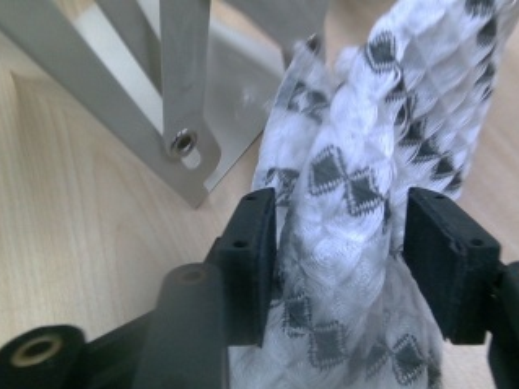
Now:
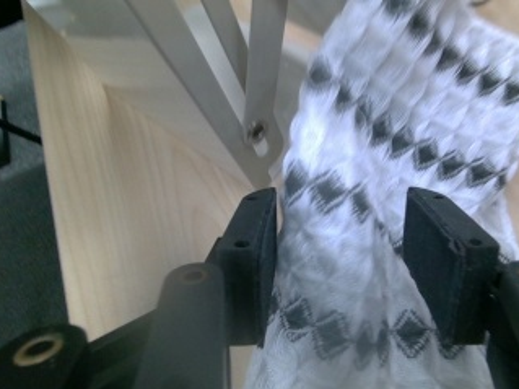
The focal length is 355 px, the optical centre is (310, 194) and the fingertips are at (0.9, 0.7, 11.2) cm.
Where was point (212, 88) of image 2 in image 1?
[117, 99]
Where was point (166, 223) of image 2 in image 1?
[83, 241]
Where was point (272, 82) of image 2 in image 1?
[199, 84]
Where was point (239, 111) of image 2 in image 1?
[157, 120]
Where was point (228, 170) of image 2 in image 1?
[157, 181]
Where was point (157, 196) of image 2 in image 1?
[73, 208]
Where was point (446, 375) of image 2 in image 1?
out of view
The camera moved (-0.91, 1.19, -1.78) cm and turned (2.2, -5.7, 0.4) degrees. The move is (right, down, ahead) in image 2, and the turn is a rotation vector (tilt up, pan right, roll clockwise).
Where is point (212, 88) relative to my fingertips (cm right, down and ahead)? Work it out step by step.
In image 1: (117, 99)
Lens distortion: small
Corrected for the turn = (117, 99) rotated by (-2.2, 5.7, -0.4) degrees = (161, 119)
Disparity in x = 161 - 212 = -51 px
Pixels from centre = 161 - 310 = -149 px
Depth = (focal length · move right - pixels from centre · move ahead) / disparity = (355 · (-0.91) - (-149) · (-1.78)) / (-51) = (-323.05 - 265.22) / (-51) = -588.27 / (-51) = 11.5 cm
Right of the camera = (x - centre x) · depth / focal length = (212 - 310) · 11.5 / 355 = -3.2 cm
Down from the camera = (y - centre y) · depth / focal length = (88 - 194) · 11.5 / 355 = -3.4 cm
From the fingertips = (right, down, depth) - fingertips = (-3.2, -3.4, 11.5) - (0.9, 0.7, 11.2) = (-4.1, -4.1, 0.3) cm
If I closed now, would that point be between the fingertips? no
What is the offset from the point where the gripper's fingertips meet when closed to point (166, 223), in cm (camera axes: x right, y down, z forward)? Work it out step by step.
In image 1: (83, 241)
Lens distortion: small
Corrected for the turn = (83, 241) rotated by (-2.2, 5.7, -0.4) degrees = (129, 253)
Disparity in x = 129 - 166 = -37 px
Pixels from centre = 129 - 310 = -181 px
Depth = (focal length · move right - pixels from centre · move ahead) / disparity = (355 · (-0.91) - (-181) · (-1.78)) / (-37) = (-323.05 - 322.18) / (-37) = -645.23 / (-37) = 17.4 cm
Right of the camera = (x - centre x) · depth / focal length = (166 - 310) · 17.4 / 355 = -7.1 cm
Down from the camera = (y - centre y) · depth / focal length = (223 - 194) · 17.4 / 355 = 1.4 cm
From the fingertips = (right, down, depth) - fingertips = (-7.1, 1.4, 17.4) - (0.9, 0.7, 11.2) = (-8.0, 0.7, 6.2) cm
If I closed now, would that point be between the fingertips? no
